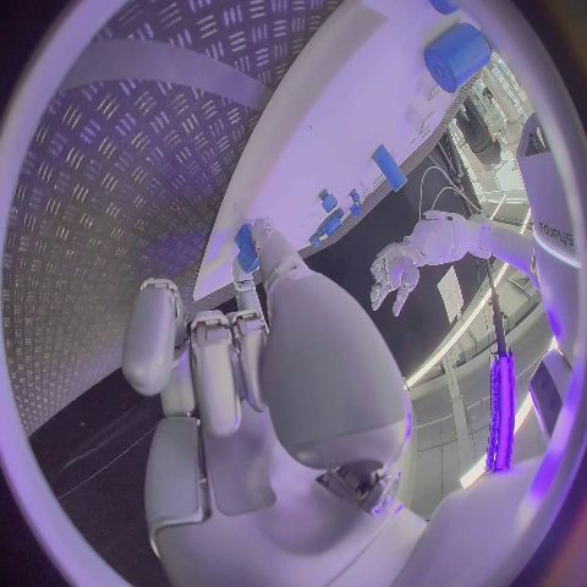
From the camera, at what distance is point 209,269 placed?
146 mm

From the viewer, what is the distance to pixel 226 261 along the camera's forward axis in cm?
15.6

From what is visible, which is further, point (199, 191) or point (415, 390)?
point (415, 390)

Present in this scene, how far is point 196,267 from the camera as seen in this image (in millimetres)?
131

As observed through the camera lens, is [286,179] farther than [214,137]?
Yes

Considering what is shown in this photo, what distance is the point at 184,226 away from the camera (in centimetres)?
8.7

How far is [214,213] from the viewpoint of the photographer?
9.8 cm

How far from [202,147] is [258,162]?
2.9 cm

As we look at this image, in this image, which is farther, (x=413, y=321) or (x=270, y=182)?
(x=413, y=321)

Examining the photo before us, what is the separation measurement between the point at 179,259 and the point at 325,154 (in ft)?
0.39

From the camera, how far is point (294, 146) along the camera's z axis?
70 millimetres

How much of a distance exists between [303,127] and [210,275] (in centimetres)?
13.8

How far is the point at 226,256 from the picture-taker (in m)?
0.15

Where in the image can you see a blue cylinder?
(454,55)

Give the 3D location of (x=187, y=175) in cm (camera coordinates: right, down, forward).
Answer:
(-4.8, -4.5, 6.3)

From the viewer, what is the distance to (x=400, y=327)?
39.28 inches

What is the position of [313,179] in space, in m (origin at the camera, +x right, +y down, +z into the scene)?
(0.019, -0.067, 0.112)
